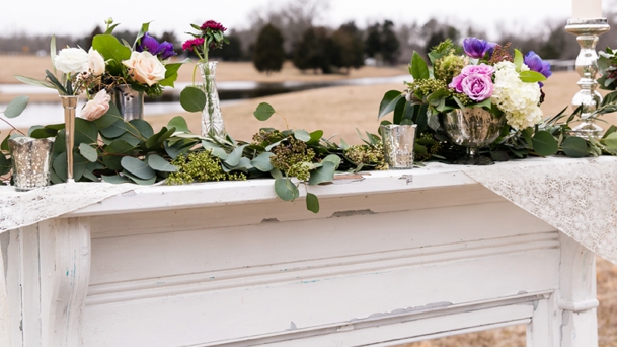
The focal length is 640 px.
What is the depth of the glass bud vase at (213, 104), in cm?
124.2
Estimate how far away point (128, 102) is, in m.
1.15
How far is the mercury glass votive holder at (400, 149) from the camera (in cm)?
116.5
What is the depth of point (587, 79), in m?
1.47
